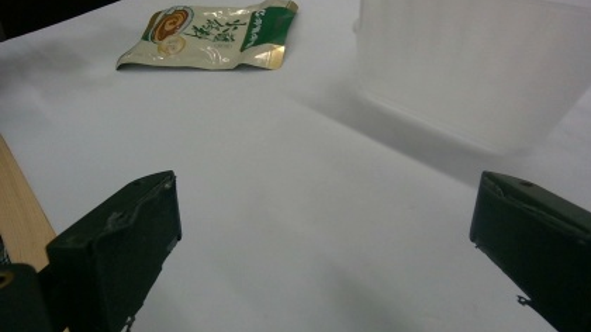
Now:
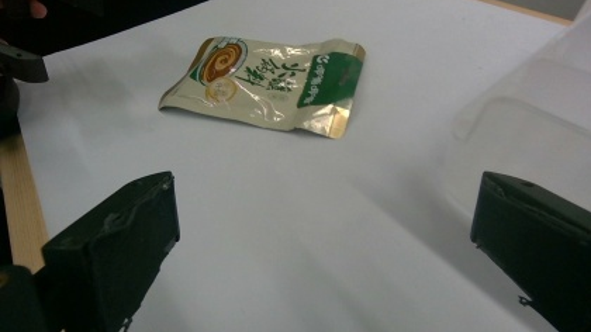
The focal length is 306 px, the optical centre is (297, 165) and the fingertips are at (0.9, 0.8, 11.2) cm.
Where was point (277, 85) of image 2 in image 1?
[222, 38]
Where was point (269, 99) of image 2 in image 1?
[215, 48]
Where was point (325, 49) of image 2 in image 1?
[263, 7]
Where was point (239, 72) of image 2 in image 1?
[187, 30]
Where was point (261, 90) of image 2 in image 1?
[207, 42]
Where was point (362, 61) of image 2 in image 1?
[294, 12]
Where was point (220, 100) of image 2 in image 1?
[171, 53]
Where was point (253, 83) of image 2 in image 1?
[200, 37]
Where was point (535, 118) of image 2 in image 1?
out of view
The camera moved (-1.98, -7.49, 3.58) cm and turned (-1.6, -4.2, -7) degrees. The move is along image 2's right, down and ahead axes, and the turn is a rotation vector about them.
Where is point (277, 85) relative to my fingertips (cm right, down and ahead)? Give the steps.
In image 1: (222, 38)
Lens distortion: small
With the camera's turn undone = (222, 38) rotated by (1.6, 4.2, 7) degrees = (261, 23)
Shift in y = 23 - 85 = -62 px
Pixels from centre = 23 - 165 = -142 px
Depth = (focal length * move down - pixels from centre * move ahead) / shift = (306 * (-7.49) - (-142) * 3.58) / (-62) = (-2291.94 - (-508.36)) / (-62) = -1783.58 / (-62) = 28.8 cm
Right of the camera = (x - centre x) * depth / focal length = (277 - 297) * 28.8 / 306 = -1.9 cm
Down from the camera = (y - centre y) * depth / focal length = (85 - 165) * 28.8 / 306 = -7.5 cm
From the fingertips = (right, down, depth) - fingertips = (-1.9, -7.5, 28.8) - (0.9, 0.8, 11.2) = (-2.8, -8.3, 17.6) cm
Would closing now pinch that exact spot? no
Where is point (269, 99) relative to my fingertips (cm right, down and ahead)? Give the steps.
In image 1: (215, 48)
Lens distortion: small
With the camera's turn undone = (215, 48) rotated by (1.6, 4.2, 7) degrees = (253, 32)
Shift in y = 32 - 99 = -67 px
Pixels from centre = 32 - 165 = -133 px
Depth = (focal length * move down - pixels from centre * move ahead) / shift = (306 * (-7.49) - (-133) * 3.58) / (-67) = (-2291.94 - (-476.14)) / (-67) = -1815.8 / (-67) = 27.1 cm
Right of the camera = (x - centre x) * depth / focal length = (269 - 297) * 27.1 / 306 = -2.5 cm
Down from the camera = (y - centre y) * depth / focal length = (99 - 165) * 27.1 / 306 = -5.8 cm
From the fingertips = (right, down, depth) - fingertips = (-2.5, -5.8, 27.1) - (0.9, 0.8, 11.2) = (-3.4, -6.6, 15.9) cm
Would closing now pinch that exact spot? no
